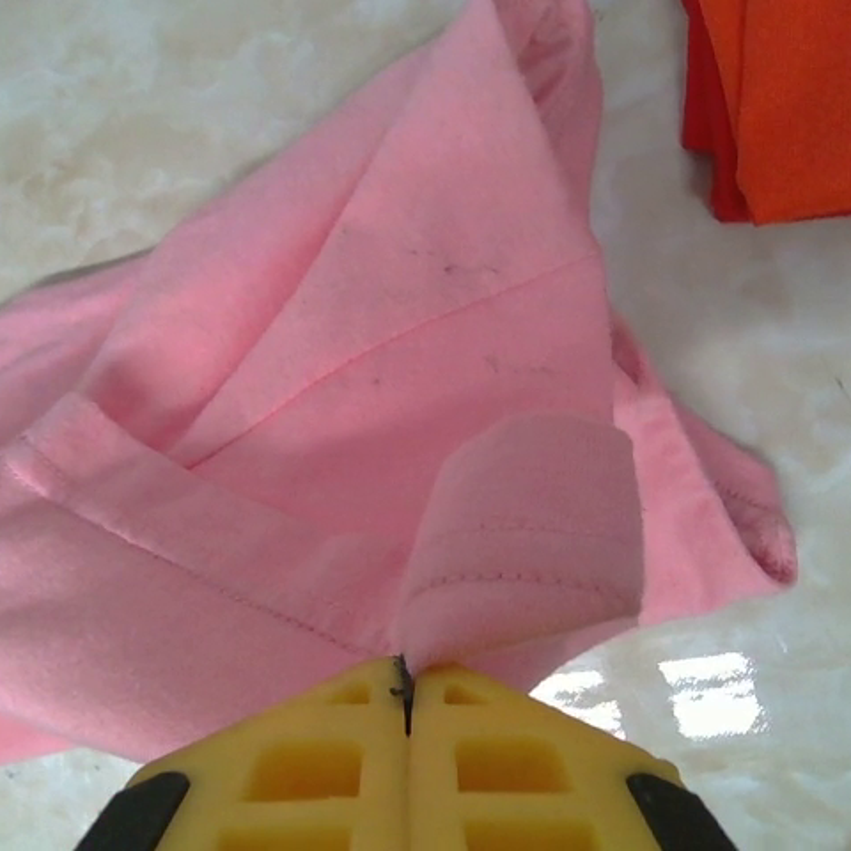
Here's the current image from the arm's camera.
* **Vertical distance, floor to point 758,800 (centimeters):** 0.0
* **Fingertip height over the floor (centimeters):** 13.2
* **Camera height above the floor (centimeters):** 22.2
